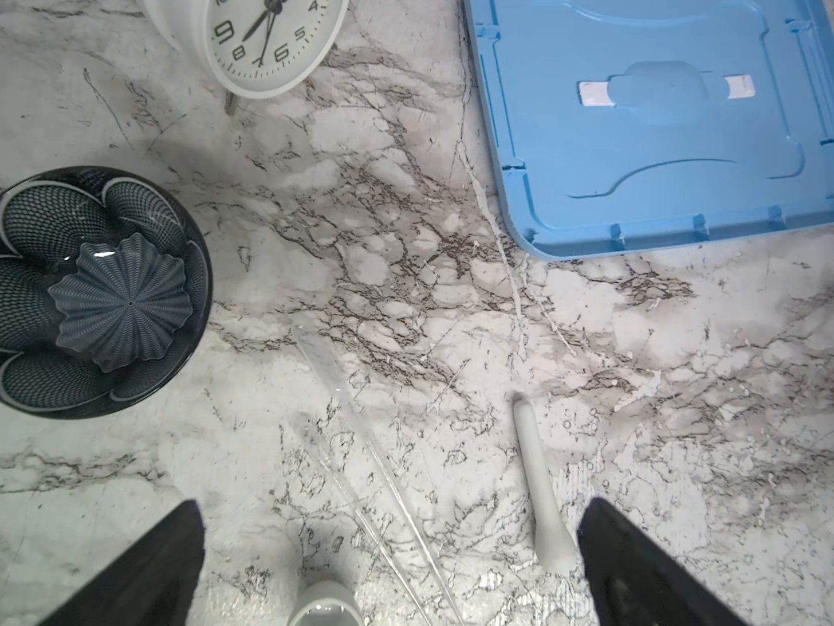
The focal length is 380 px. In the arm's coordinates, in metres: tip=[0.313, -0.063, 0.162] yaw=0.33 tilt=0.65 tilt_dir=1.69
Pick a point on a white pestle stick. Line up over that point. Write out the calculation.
White pestle stick: at (554, 546)
Where the gripper would land: (346, 432)
Gap right in the picture ≈ 0.128 m
Gap up in the picture ≈ -0.064 m
Picture right, in the arm's axes = (cos(yaw), sin(yaw)) = (cos(0.33), sin(0.33)) = (0.946, 0.324)
Picture up, in the arm's axes = (-sin(yaw), cos(yaw)) = (-0.324, 0.946)
Move = gap right × picture right + gap up × picture up = 0.128 × (0.946, 0.324) + (-0.064) × (-0.324, 0.946) = (0.142, -0.019) m
Goal = tip + move = (0.313, -0.063) + (0.142, -0.019) = (0.455, -0.082) m
Length of the move = √(0.142² + (-0.019)²) = 0.143 m
Lined up before moving (within 0.02 m)? 0.143 ≥ 0.02, so no
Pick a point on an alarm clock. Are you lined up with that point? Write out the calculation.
Alarm clock: at (249, 11)
Where the gripper would land: (346, 432)
Gap right in the picture ≈ -0.061 m
Gap up in the picture ≈ 0.216 m
Picture right, in the arm's axes = (cos(yaw), sin(yaw)) = (cos(0.33), sin(0.33)) = (0.946, 0.324)
Picture up, in the arm's axes = (-sin(yaw), cos(yaw)) = (-0.324, 0.946)
Move = gap right × picture right + gap up × picture up = -0.061 × (0.946, 0.324) + 0.216 × (-0.324, 0.946) = (-0.128, 0.185) m
Goal = tip + move = (0.313, -0.063) + (-0.128, 0.185) = (0.185, 0.122) m
Length of the move = √((-0.128)² + 0.185²) = 0.225 m
Lined up (within 0.02 m)? 0.225 ≥ 0.02, so no
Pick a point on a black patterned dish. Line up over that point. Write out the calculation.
Black patterned dish: at (81, 273)
Where the gripper would land: (346, 432)
Gap right in the picture ≈ -0.154 m
Gap up in the picture ≈ 0.088 m
Picture right, in the arm's axes = (cos(yaw), sin(yaw)) = (cos(0.33), sin(0.33)) = (0.946, 0.324)
Picture up, in the arm's axes = (-sin(yaw), cos(yaw)) = (-0.324, 0.946)
Move = gap right × picture right + gap up × picture up = -0.154 × (0.946, 0.324) + 0.088 × (-0.324, 0.946) = (-0.174, 0.033) m
Goal = tip + move = (0.313, -0.063) + (-0.174, 0.033) = (0.139, -0.030) m
Length of the move = √((-0.174)² + 0.033²) = 0.177 m
Lined up before moving (within 0.02 m)? 0.177 ≥ 0.02, so no
